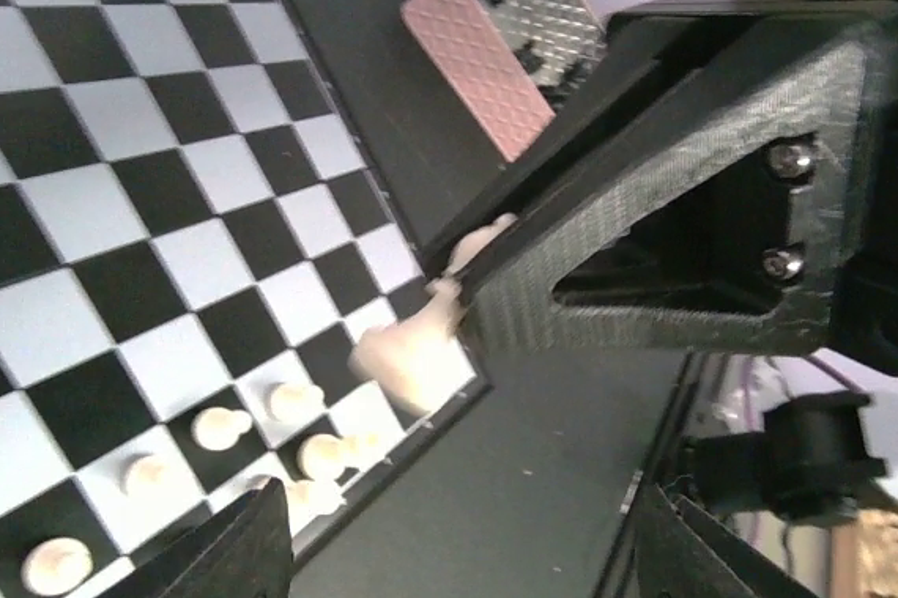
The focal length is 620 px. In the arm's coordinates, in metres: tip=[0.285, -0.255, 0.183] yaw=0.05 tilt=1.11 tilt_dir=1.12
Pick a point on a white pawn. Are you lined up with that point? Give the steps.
White pawn: pixel (216, 427)
Spot straight below the gripper: (130, 567)
Error right in the picture ≈ 0.016 m
Error up in the picture ≈ 0.049 m
Picture right, in the arm's axes = (cos(yaw), sin(yaw)) = (cos(0.05), sin(0.05)) = (0.999, 0.050)
Picture up, in the arm's axes = (-sin(yaw), cos(yaw)) = (-0.050, 0.999)
Move = error right * picture right + error up * picture up = 0.016 * (0.999, 0.050) + 0.049 * (-0.050, 0.999) = (0.014, 0.050) m
Goal = tip + move = (0.285, -0.255) + (0.014, 0.050) = (0.299, -0.205) m
Distance to move = sqrt(0.014^2 + 0.050^2) = 0.052 m
Lined up (within 0.02 m)? 0.052 >= 0.02, so no
